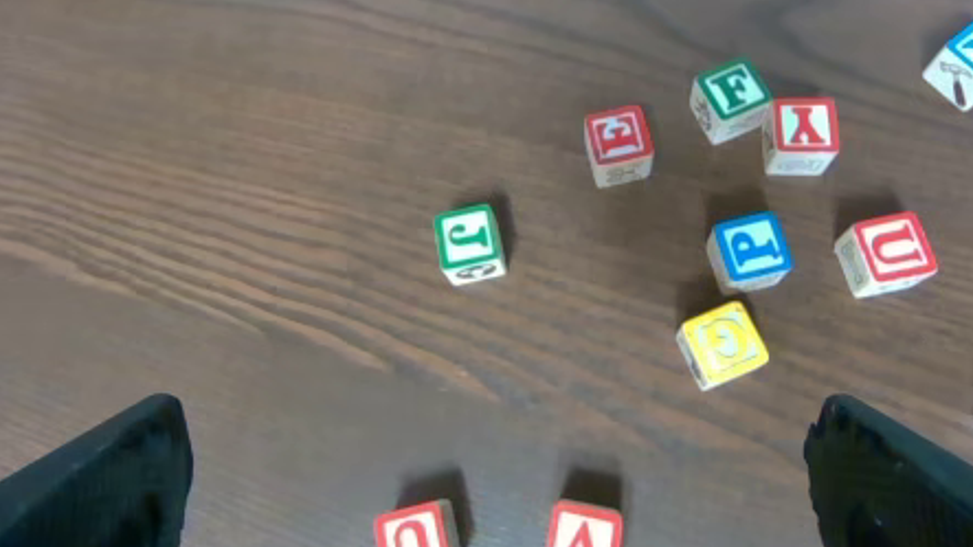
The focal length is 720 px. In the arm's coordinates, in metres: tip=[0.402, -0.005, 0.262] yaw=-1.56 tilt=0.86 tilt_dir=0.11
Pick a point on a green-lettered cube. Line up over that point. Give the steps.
Green-lettered cube: at (466, 227)
Where the gripper would land: (551, 471)
Error right in the image ≈ -0.039 m
Error up in the image ≈ 0.115 m
Image right, in the arm's axes = (cos(yaw), sin(yaw)) = (cos(-1.56), sin(-1.56)) = (0.011, -1.000)
Image up, in the arm's axes = (-sin(yaw), cos(yaw)) = (1.000, 0.011)
Move = error right × image right + error up × image up = -0.039 × (0.011, -1.000) + 0.115 × (1.000, 0.011) = (0.115, 0.040) m
New position = tip + move = (0.402, -0.005) + (0.115, 0.040) = (0.517, 0.035) m
Length of the move = √(0.115² + 0.040²) = 0.122 m
Lined up to begin with (within 0.02 m)? 0.122 ≥ 0.02, so no
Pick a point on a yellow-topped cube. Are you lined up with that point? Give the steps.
Yellow-topped cube: at (719, 339)
Where the gripper would land: (551, 471)
Error right in the image ≈ 0.079 m
Error up in the image ≈ 0.056 m
Image right, in the arm's axes = (cos(yaw), sin(yaw)) = (cos(-1.56), sin(-1.56)) = (0.011, -1.000)
Image up, in the arm's axes = (-sin(yaw), cos(yaw)) = (1.000, 0.011)
Move = error right × image right + error up × image up = 0.079 × (0.011, -1.000) + 0.056 × (1.000, 0.011) = (0.057, -0.078) m
New position = tip + move = (0.402, -0.005) + (0.057, -0.078) = (0.459, -0.083) m
Length of the move = √(0.057² + (-0.078)²) = 0.097 m
Lined up (within 0.02 m)? 0.097 ≥ 0.02, so no
